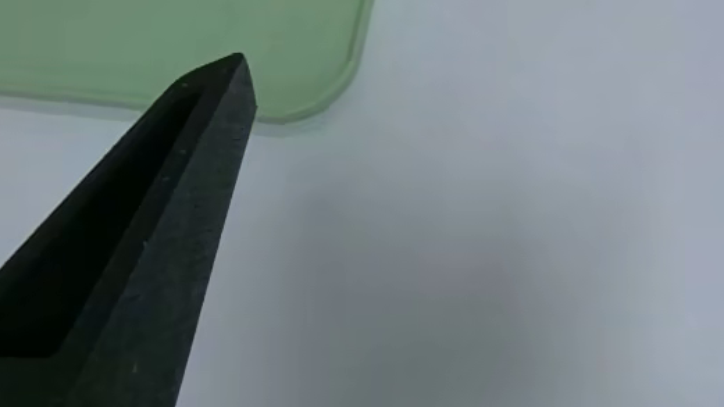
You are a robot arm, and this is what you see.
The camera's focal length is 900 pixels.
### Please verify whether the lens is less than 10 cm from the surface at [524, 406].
No

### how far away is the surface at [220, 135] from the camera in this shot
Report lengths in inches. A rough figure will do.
4 in.

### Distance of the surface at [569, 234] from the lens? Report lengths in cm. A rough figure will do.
Looks like 35 cm.

